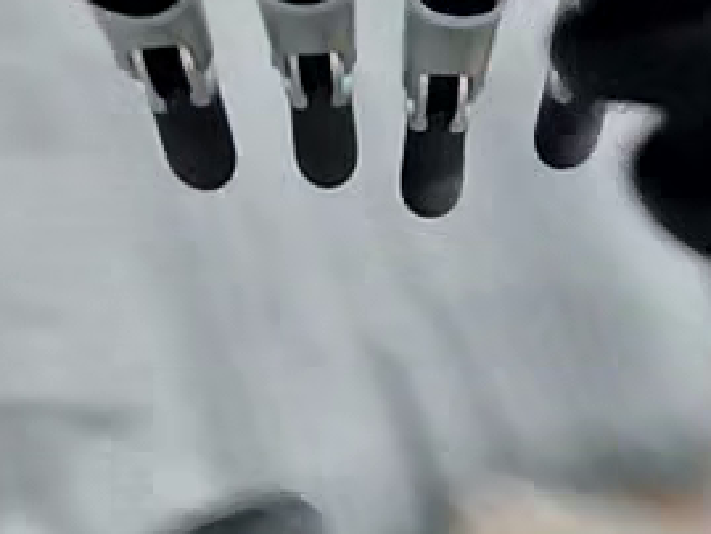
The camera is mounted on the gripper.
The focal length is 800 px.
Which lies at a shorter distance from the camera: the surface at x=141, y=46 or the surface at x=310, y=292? surface at x=141, y=46
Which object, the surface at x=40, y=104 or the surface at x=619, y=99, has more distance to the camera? surface at x=40, y=104
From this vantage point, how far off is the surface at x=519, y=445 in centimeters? 61.2
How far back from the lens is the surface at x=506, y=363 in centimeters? 62.7
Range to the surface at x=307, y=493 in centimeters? 56.1
